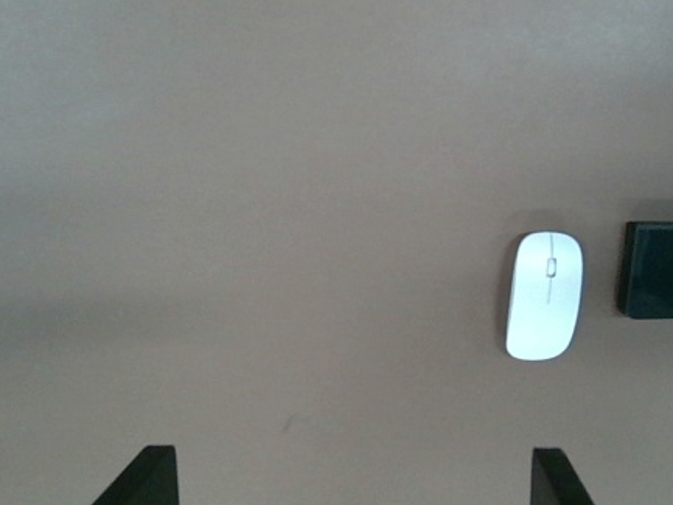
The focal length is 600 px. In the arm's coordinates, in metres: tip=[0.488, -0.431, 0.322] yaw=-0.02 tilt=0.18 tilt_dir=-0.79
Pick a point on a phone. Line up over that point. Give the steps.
Phone: at (664, 272)
Where the gripper would land: (325, 244)
Offset right in the image ≈ 0.289 m
Offset up in the image ≈ -0.035 m
Image right, in the arm's axes = (cos(yaw), sin(yaw)) = (cos(-0.02), sin(-0.02)) = (1.000, -0.020)
Image up, in the arm's axes = (-sin(yaw), cos(yaw)) = (0.020, 1.000)
Move = offset right × image right + offset up × image up = 0.289 × (1.000, -0.020) + (-0.035) × (0.020, 1.000) = (0.288, -0.041) m
New position = tip + move = (0.488, -0.431) + (0.288, -0.041) = (0.776, -0.472) m
Length of the move = √(0.288² + (-0.041)²) = 0.291 m
Lined up before the move (within 0.02 m)? 0.291 ≥ 0.02, so no
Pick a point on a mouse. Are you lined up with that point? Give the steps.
Mouse: at (544, 294)
Where the gripper would land: (325, 244)
Offset right in the image ≈ 0.176 m
Offset up in the image ≈ -0.044 m
Image right, in the arm's axes = (cos(yaw), sin(yaw)) = (cos(-0.02), sin(-0.02)) = (1.000, -0.020)
Image up, in the arm's axes = (-sin(yaw), cos(yaw)) = (0.020, 1.000)
Move = offset right × image right + offset up × image up = 0.176 × (1.000, -0.020) + (-0.044) × (0.020, 1.000) = (0.175, -0.048) m
New position = tip + move = (0.488, -0.431) + (0.175, -0.048) = (0.663, -0.479) m
Length of the move = √(0.175² + (-0.048)²) = 0.181 m
Lined up (within 0.02 m)? 0.181 ≥ 0.02, so no
